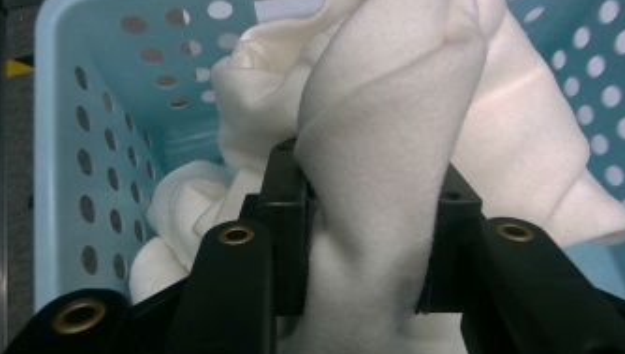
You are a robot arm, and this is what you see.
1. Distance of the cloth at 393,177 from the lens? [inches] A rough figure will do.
About 3 in.
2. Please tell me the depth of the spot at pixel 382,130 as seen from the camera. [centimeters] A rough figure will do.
About 8 cm.
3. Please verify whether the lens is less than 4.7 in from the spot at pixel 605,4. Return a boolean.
False
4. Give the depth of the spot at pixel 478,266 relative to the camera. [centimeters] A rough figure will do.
About 7 cm.
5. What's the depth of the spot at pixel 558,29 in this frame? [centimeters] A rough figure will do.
About 18 cm.
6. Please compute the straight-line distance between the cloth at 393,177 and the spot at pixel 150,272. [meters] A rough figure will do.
About 0.09 m.
